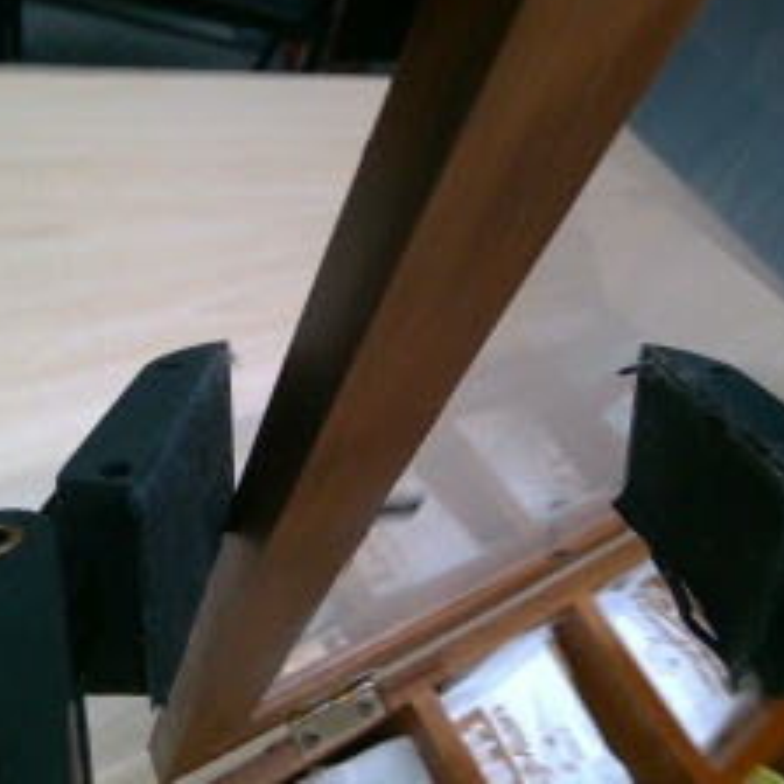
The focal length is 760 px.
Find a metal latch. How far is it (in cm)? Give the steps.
Pixel: (337, 719)
Edge pixels: (294, 742), (380, 694)
Apparent span = √((380 − 294)² + (742 − 694)²) = 98 px
Real span ≈ 2.3 cm
Distance = focal length × real span ÷ apparent span = 760 × 2.3 ÷ 98 = 17.8 cm
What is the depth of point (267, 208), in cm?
36.8
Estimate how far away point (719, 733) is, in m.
0.227
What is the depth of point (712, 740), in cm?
22.4
